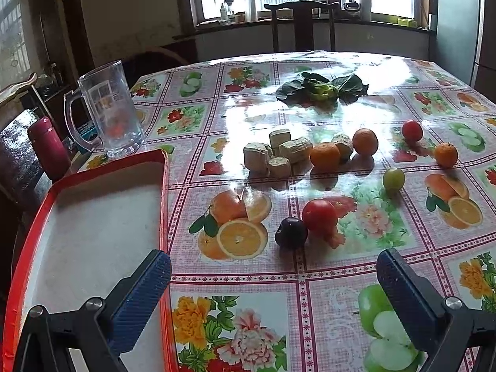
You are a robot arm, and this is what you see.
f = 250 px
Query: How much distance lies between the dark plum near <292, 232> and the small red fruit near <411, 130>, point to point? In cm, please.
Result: approx. 24.7 cm
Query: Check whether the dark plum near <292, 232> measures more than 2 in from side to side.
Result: no
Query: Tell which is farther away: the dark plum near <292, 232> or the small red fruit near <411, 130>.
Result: the small red fruit
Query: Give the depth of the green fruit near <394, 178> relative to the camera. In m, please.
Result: approx. 0.239 m
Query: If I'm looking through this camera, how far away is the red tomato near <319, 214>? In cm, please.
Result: approx. 20.2 cm
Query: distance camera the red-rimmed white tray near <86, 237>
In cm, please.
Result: approx. 22.2 cm
